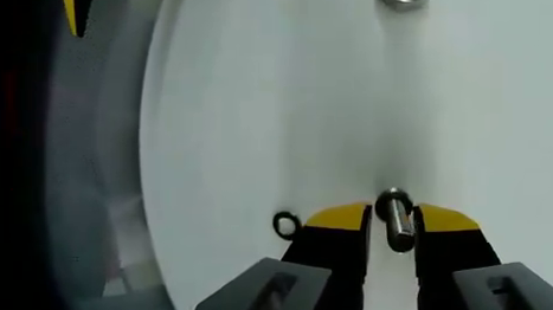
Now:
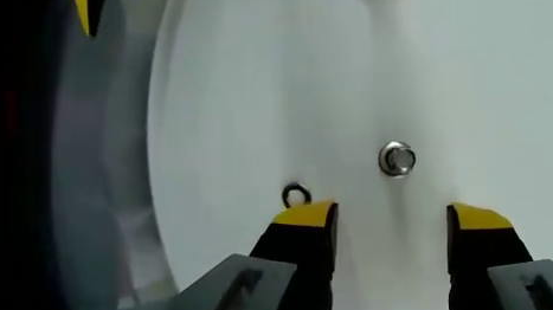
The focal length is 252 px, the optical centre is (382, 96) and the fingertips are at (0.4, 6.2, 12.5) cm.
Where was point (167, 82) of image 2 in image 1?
[164, 70]
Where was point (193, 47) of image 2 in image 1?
[191, 43]
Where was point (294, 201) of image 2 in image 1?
[284, 228]
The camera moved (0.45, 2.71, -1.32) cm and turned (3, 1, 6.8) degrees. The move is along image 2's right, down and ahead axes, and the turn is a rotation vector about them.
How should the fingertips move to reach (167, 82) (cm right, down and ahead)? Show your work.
In image 1: (164, 70)
Lens distortion: too large to triangulate
Estimated depth ≈ 16.0 cm
Right of the camera ≈ -18.8 cm
Down from the camera ≈ -1.3 cm
From the fingertips = (right, down, depth) − fingertips = (-18.8, -1.3, 16.0) − (0.4, 6.2, 12.5) = (-19.2, -7.5, 3.5) cm
Would the fingertips close on that exact spot? no
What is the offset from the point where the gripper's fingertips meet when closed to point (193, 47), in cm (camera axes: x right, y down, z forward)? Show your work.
In image 1: (191, 43)
Lens distortion: too large to triangulate
Estimated depth ≈ 16.7 cm
Right of the camera ≈ -16.0 cm
Down from the camera ≈ -4.2 cm
From the fingertips = (right, down, depth) − fingertips = (-16.0, -4.2, 16.7) − (0.4, 6.2, 12.5) = (-16.4, -10.4, 4.2) cm
Would the fingertips close on that exact spot? no
